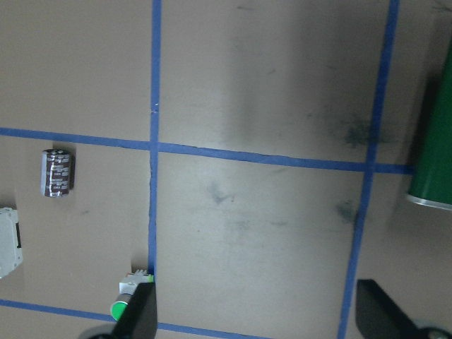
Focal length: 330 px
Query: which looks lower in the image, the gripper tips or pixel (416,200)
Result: The gripper tips.
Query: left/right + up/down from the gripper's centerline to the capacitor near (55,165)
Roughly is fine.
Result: Left 21 cm, then up 4 cm.
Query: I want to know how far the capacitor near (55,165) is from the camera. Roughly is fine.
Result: About 37 cm.
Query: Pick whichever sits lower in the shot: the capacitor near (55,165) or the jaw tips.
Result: The jaw tips.
